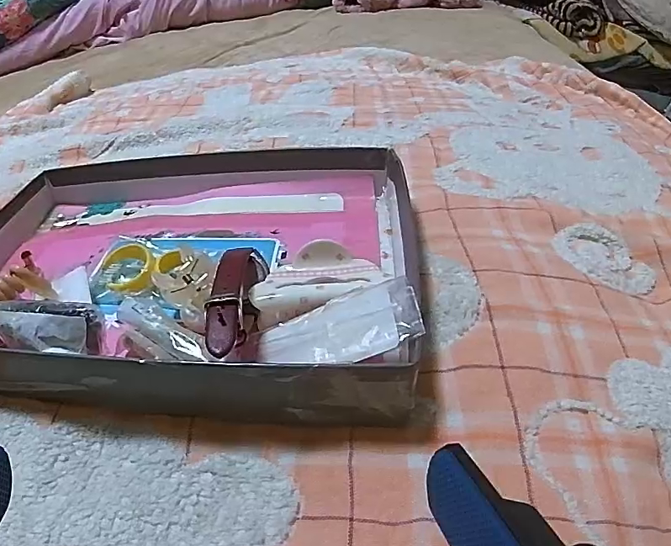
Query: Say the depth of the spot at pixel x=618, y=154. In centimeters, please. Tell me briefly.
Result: Roughly 46.1 centimeters.
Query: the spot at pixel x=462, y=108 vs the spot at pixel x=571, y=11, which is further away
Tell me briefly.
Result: I think the spot at pixel x=571, y=11.
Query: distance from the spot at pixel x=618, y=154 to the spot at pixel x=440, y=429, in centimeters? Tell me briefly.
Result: Straight line: 39.1 centimeters.
